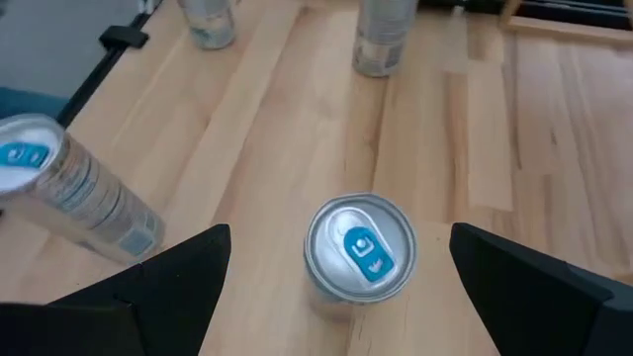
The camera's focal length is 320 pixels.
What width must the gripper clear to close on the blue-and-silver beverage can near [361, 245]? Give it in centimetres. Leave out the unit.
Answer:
5.1
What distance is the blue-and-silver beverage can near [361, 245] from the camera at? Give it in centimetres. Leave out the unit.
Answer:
14.7
